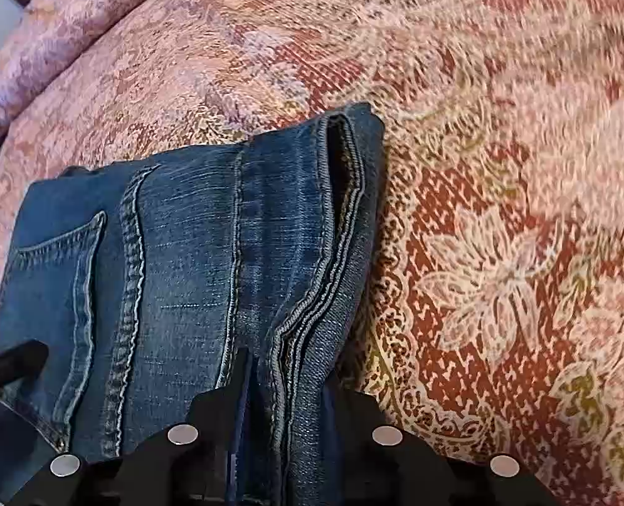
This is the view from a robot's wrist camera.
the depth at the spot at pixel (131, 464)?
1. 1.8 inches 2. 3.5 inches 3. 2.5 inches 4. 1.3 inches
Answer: 3
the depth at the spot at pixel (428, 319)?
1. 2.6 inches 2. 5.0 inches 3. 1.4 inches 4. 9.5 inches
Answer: 2
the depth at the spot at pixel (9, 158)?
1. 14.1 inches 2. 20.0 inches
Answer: 2
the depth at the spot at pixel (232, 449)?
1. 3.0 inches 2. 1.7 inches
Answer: 1
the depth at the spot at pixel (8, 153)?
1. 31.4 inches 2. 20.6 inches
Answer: 2
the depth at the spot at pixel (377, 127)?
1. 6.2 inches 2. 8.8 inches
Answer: 1
